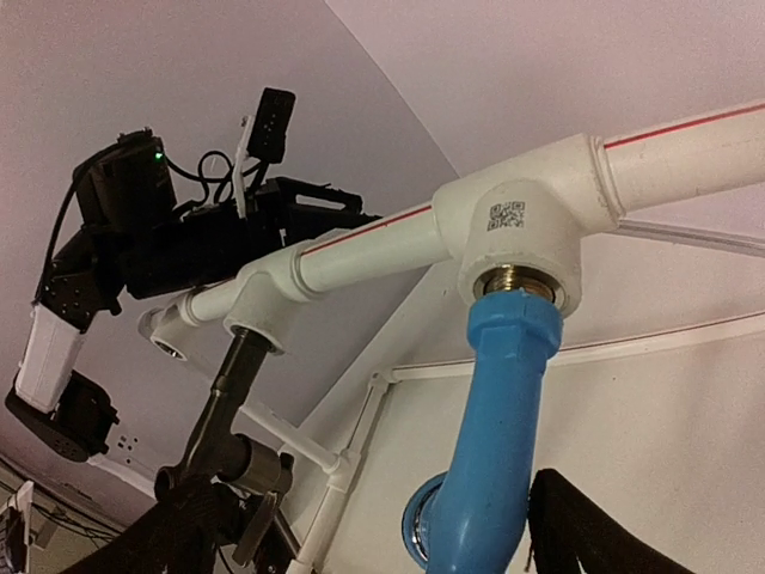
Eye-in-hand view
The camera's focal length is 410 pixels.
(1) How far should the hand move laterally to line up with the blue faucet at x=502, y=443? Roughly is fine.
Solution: Right: 3 cm.
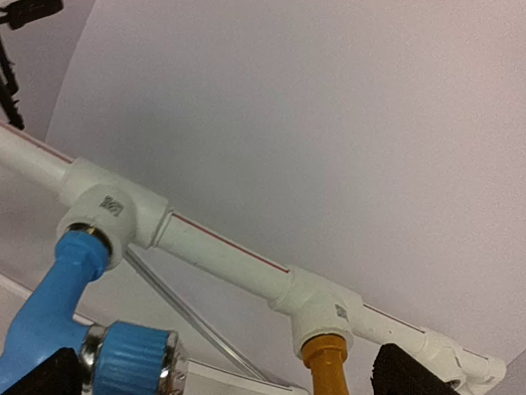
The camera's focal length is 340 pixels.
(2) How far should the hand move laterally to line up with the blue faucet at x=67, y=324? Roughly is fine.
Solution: Left: 7 cm.
